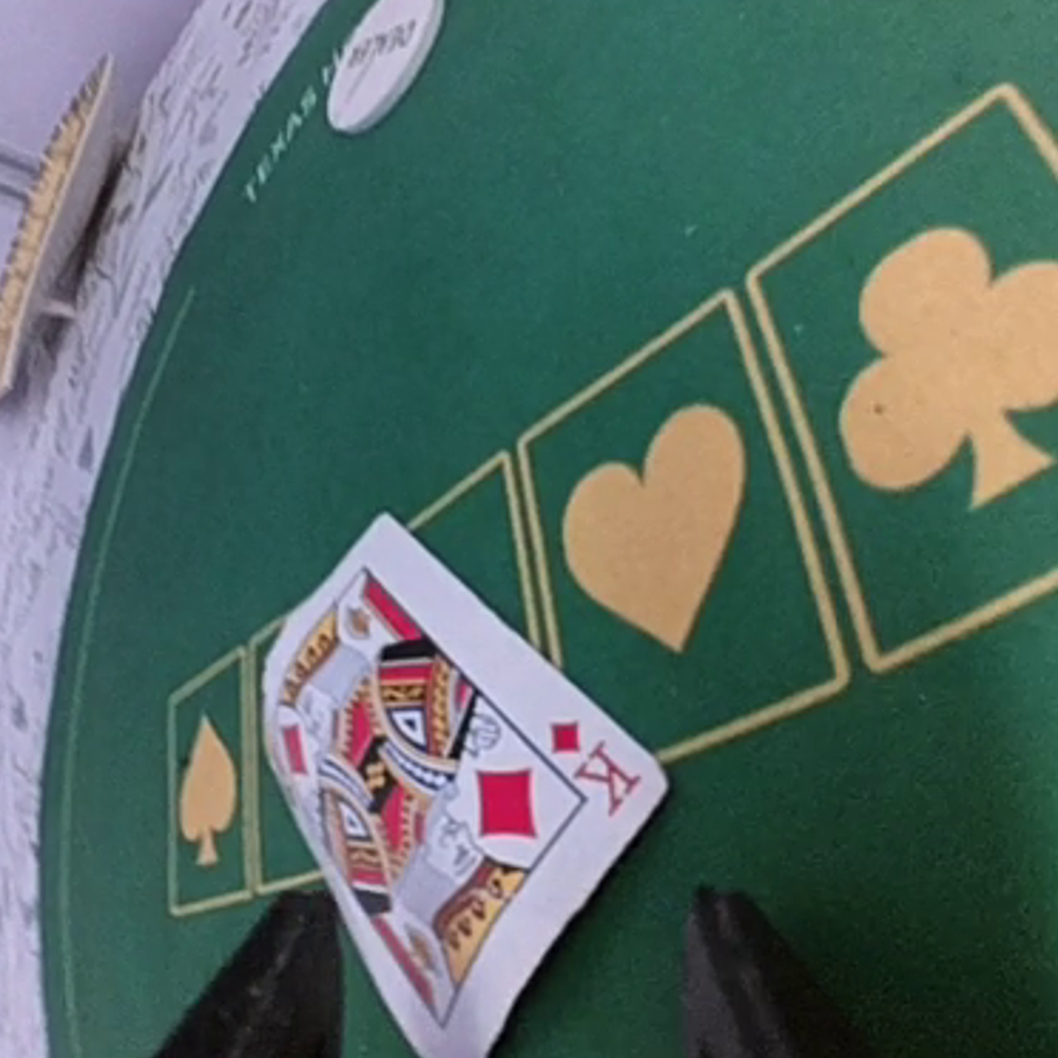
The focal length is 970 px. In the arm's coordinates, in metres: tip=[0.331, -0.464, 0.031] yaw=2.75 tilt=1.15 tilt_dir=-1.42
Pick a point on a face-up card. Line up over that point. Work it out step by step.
Face-up card: at (465, 792)
Where the gripper would land: (639, 927)
Offset right in the image: about -0.027 m
Offset up in the image: about 0.019 m
Image right, in the arm's axes = (cos(yaw), sin(yaw)) = (cos(2.75), sin(2.75)) = (-0.924, 0.382)
Image up, in the arm's axes = (-sin(yaw), cos(yaw)) = (-0.382, -0.924)
Move = offset right * image right + offset up * image up = -0.027 * (-0.924, 0.382) + 0.019 * (-0.382, -0.924) = (0.018, -0.028) m
Goal = tip + move = (0.331, -0.464) + (0.018, -0.028) = (0.349, -0.492) m
Distance to move = sqrt(0.018^2 + (-0.028)^2) = 0.033 m
Lined up already (within 0.02 m)? 0.033 >= 0.02, so no
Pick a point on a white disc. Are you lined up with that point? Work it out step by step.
White disc: at (388, 46)
Where the gripper would land: (639, 927)
Offset right in the image: about -0.065 m
Offset up in the image: about 0.199 m
Image right, in the arm's axes = (cos(yaw), sin(yaw)) = (cos(2.75), sin(2.75)) = (-0.924, 0.382)
Image up, in the arm's axes = (-sin(yaw), cos(yaw)) = (-0.382, -0.924)
Move = offset right * image right + offset up * image up = -0.065 * (-0.924, 0.382) + 0.199 * (-0.382, -0.924) = (-0.016, -0.209) m
Goal = tip + move = (0.331, -0.464) + (-0.016, -0.209) = (0.315, -0.673) m
Distance to move = sqrt((-0.016)^2 + (-0.209)^2) = 0.210 m
Lined up (within 0.02 m)? 0.210 >= 0.02, so no
